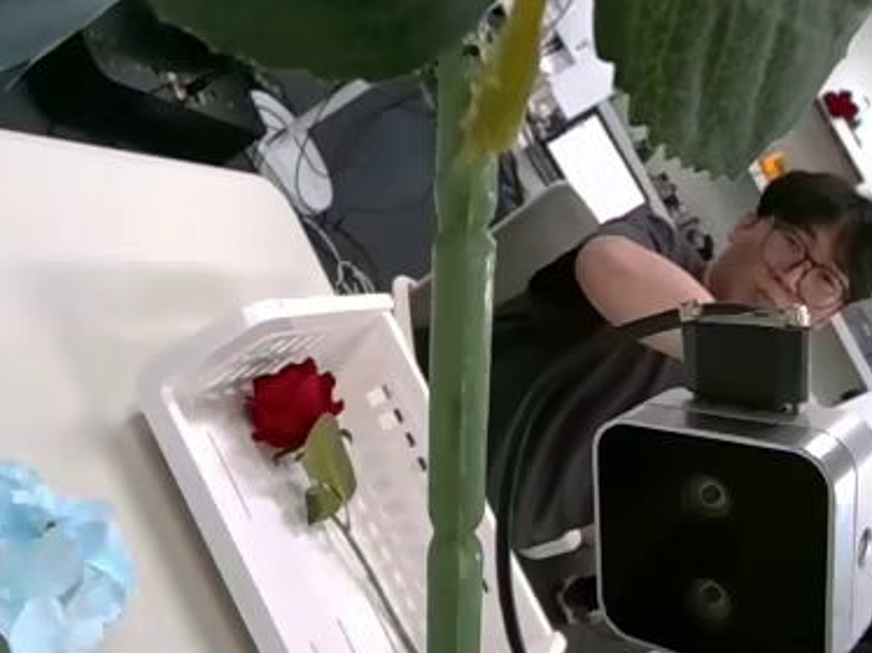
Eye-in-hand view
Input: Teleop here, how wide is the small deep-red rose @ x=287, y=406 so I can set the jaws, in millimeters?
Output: ~69 millimeters
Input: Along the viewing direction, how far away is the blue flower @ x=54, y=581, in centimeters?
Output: ~39.5 centimeters
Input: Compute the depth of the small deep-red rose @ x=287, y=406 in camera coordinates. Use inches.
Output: ~28.5 inches
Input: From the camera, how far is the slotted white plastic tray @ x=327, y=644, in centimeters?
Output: ~70.8 centimeters
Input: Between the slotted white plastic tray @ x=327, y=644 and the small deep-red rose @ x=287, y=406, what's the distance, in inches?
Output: ~7.4 inches
